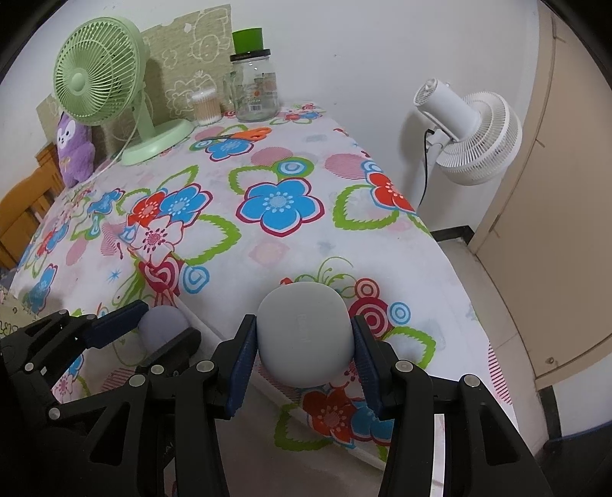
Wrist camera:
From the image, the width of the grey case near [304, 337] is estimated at 4.4 centimetres.
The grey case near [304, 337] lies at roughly 10.3 centimetres from the camera.
